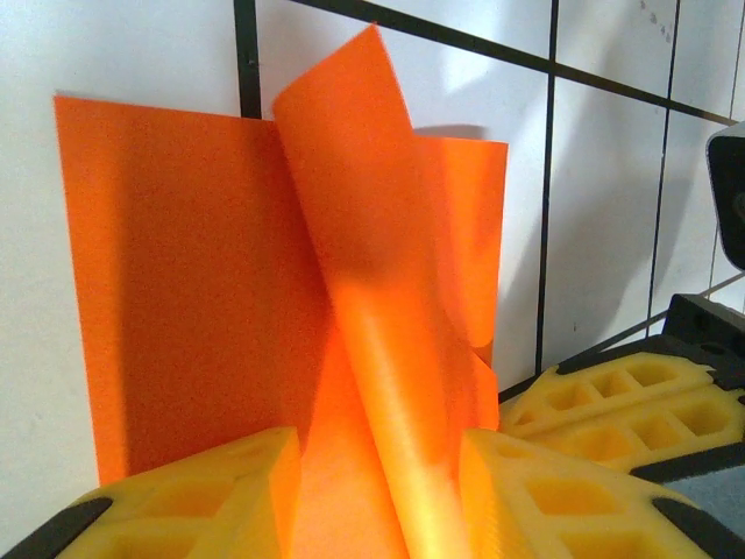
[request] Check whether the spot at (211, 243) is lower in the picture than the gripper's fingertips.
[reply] No.
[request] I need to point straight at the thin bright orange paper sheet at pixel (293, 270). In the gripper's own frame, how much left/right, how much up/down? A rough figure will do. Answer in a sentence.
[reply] Aligning the claw with the thin bright orange paper sheet at pixel (293, 270) in the end effector's frame takes 16mm to the left and 35mm up.
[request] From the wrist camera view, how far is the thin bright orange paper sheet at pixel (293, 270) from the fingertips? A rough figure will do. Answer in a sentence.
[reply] Right now, the thin bright orange paper sheet at pixel (293, 270) is 40mm from the gripper tips.
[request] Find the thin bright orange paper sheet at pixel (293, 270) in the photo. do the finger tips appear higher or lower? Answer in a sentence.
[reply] The finger tips are lower in the photo.
